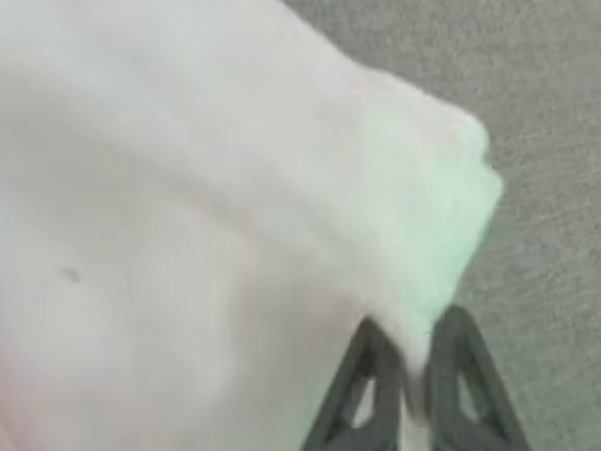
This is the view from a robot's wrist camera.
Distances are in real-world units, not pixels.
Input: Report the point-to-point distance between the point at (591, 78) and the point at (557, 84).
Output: about 1.2 centimeters
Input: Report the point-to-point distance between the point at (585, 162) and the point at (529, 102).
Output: about 2.3 centimeters
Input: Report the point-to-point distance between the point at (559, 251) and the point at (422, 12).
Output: about 7.3 centimeters
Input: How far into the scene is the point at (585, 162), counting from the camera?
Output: about 19.3 centimeters
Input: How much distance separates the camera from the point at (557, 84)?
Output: about 19.6 centimeters
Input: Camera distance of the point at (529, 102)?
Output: about 19.2 centimeters
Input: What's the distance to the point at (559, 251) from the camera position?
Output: about 18.6 centimeters
